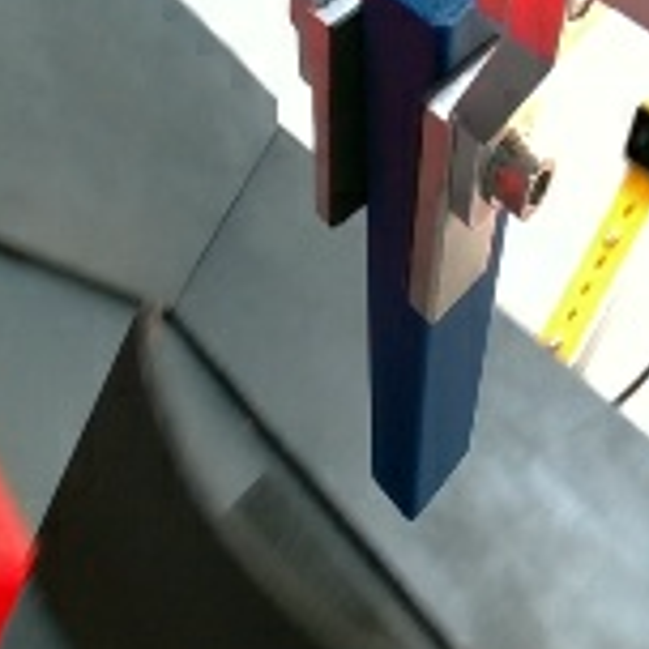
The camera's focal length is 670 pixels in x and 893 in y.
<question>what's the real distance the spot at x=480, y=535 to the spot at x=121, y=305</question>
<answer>roughly 11 in</answer>
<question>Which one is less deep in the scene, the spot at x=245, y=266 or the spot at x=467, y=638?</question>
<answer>the spot at x=467, y=638</answer>
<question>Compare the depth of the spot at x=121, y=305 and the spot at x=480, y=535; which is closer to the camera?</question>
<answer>the spot at x=480, y=535</answer>
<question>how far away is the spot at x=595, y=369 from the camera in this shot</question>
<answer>roughly 23 in</answer>
